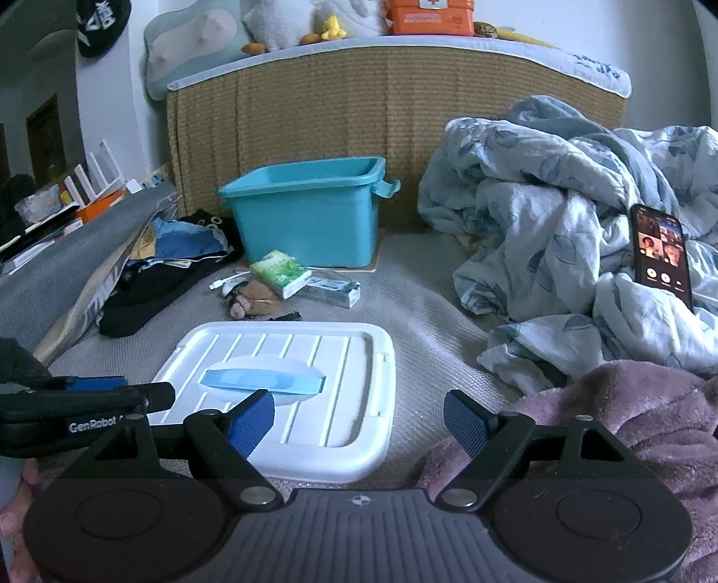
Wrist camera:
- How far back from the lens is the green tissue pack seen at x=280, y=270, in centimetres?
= 46
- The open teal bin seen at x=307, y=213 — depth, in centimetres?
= 51
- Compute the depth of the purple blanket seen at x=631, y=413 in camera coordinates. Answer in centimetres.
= 17
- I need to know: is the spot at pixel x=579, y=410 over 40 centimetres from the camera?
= No.
